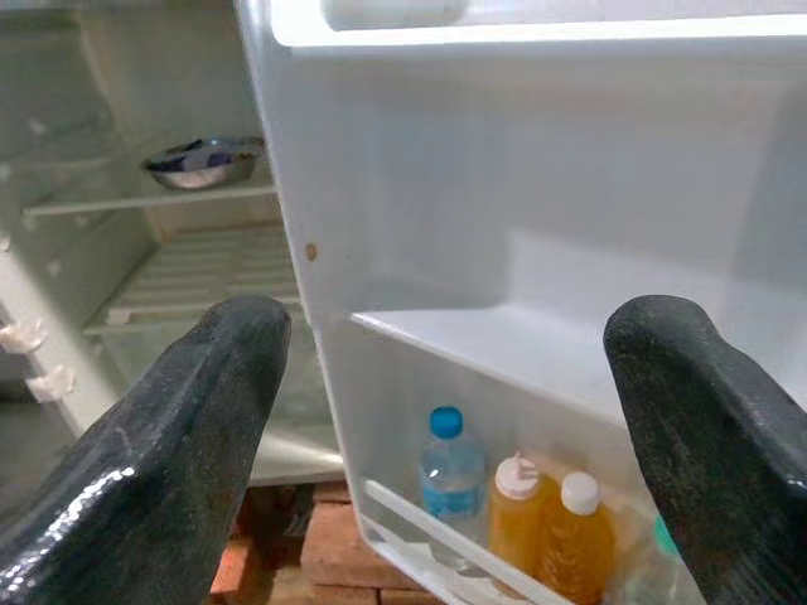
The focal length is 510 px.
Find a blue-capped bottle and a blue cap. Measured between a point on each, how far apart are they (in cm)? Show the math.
Blue-capped bottle: at (452, 460), depth: about 47.7 cm
Blue cap: at (447, 419), depth: about 46.3 cm
Difference in the image plane: about 4.3 cm
Depth difference = 47.7 - 46.3 = 1.4 cm
Straight-line distance = sqrt(difference in the image plane^2 + depth difference^2) = sqrt(4.3^2 + 1.4^2) = 4.5 cm
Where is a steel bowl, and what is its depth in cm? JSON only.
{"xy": [236, 151], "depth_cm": 62.7}
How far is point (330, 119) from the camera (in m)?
0.359
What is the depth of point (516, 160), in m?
0.334
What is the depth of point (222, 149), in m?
0.641
